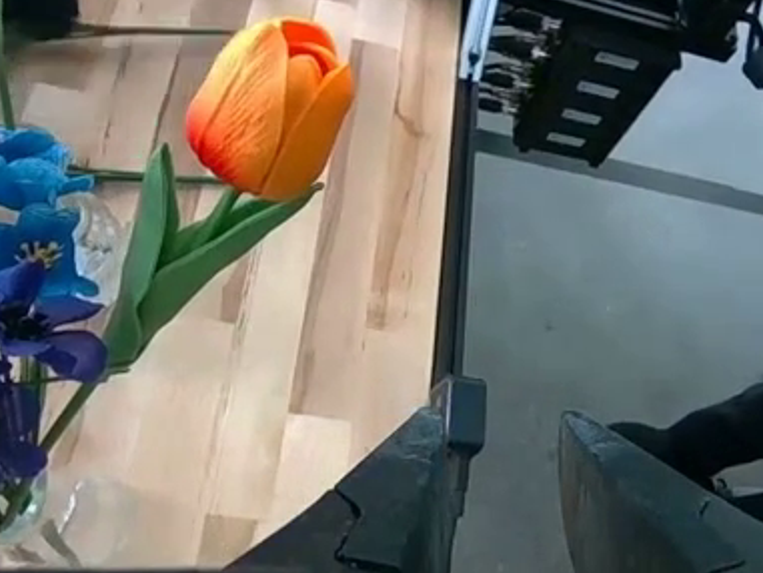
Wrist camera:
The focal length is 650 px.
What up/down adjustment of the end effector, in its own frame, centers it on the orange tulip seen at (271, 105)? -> up 54 millimeters
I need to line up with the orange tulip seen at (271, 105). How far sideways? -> left 51 millimeters
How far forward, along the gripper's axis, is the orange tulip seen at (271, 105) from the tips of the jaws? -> 58 millimeters
